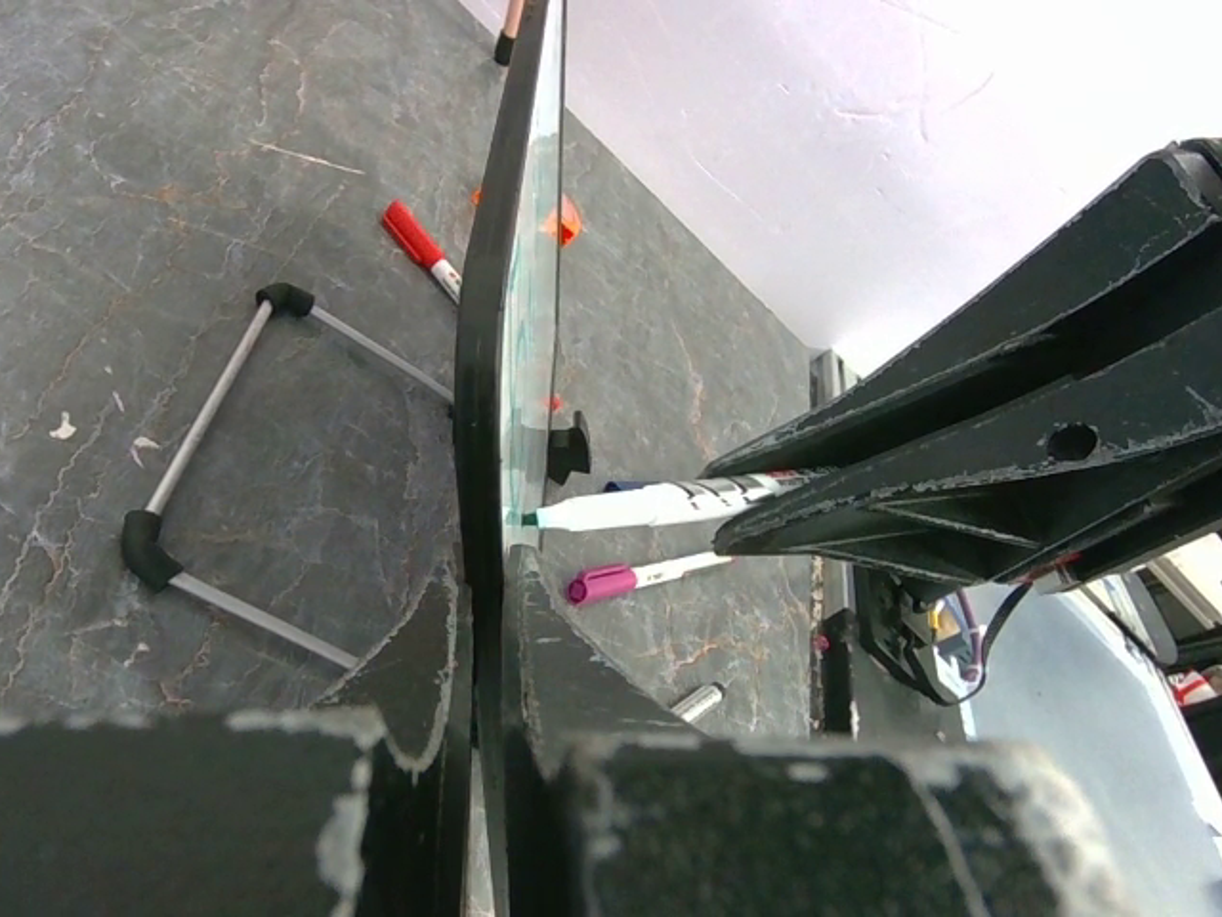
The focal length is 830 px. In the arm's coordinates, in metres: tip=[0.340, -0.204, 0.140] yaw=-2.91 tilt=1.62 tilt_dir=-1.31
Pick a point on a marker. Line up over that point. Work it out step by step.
Marker: at (611, 581)
Going straight down, the gripper lands at: (228, 796)
Error right in the picture ≈ 0.152 m
Error up in the picture ≈ 0.130 m
Picture right, in the arm's axes = (cos(yaw), sin(yaw)) = (cos(-2.91), sin(-2.91)) = (-0.973, -0.230)
Picture up, in the arm's axes = (-sin(yaw), cos(yaw)) = (0.230, -0.973)
Move = error right · picture right + error up · picture up = 0.152 · (-0.973, -0.230) + 0.130 · (0.230, -0.973) = (-0.118, -0.161) m
Goal = tip + move = (0.340, -0.204) + (-0.118, -0.161) = (0.222, -0.365) m
Distance to move = √((-0.118)² + (-0.161)²) = 0.200 m
Already lined up (within 0.02 m)? 0.200 ≥ 0.02, so no
